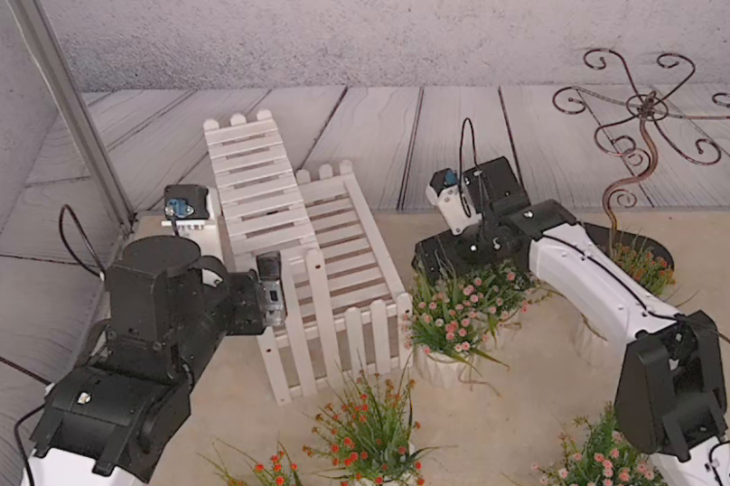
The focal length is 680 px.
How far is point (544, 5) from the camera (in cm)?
97.6
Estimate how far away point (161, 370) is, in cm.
50.1
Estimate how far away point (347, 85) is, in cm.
107.5
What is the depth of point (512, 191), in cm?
84.0
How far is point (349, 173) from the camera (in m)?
1.092
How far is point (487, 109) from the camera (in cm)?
111.2
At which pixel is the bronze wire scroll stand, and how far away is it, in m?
(644, 109), 0.925 m
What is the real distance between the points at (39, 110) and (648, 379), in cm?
92.7
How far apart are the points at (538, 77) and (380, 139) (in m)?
0.277
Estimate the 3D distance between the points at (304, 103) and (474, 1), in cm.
31.4
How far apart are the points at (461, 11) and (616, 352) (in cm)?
56.2
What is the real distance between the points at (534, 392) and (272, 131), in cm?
53.3
